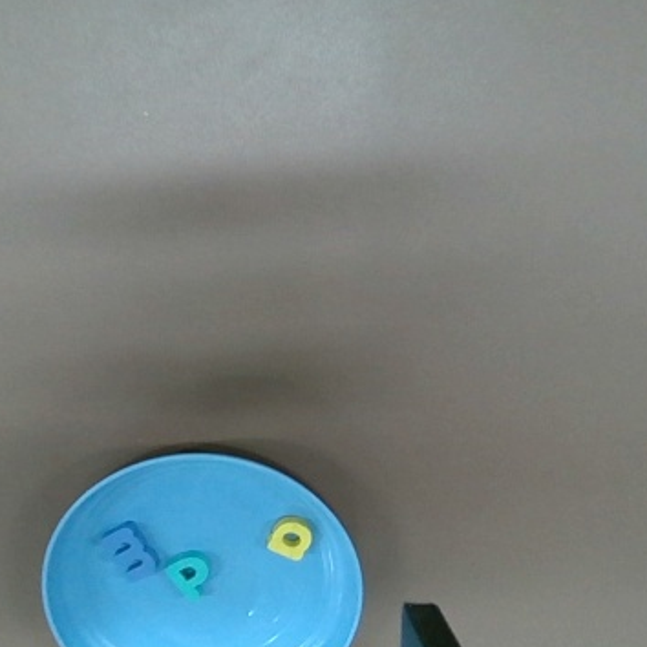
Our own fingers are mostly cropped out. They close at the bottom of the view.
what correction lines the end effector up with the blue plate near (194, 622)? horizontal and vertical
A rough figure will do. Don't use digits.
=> two centimetres left and fourteen centimetres down
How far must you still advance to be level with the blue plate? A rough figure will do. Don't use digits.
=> twenty-nine centimetres
